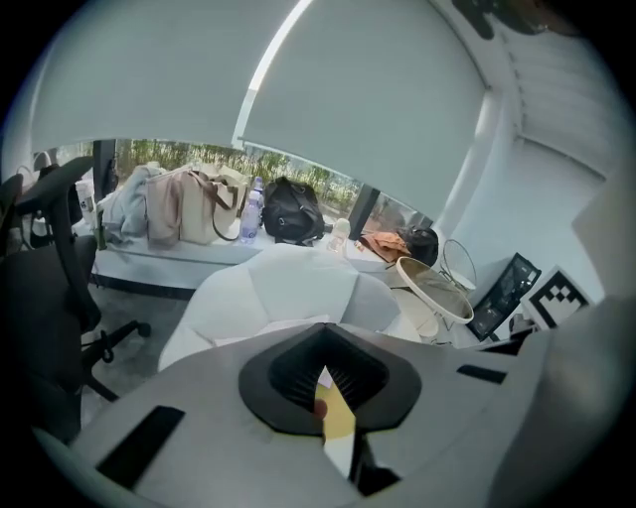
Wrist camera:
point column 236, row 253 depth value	57.2 cm.
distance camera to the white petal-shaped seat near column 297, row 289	54.8 cm.
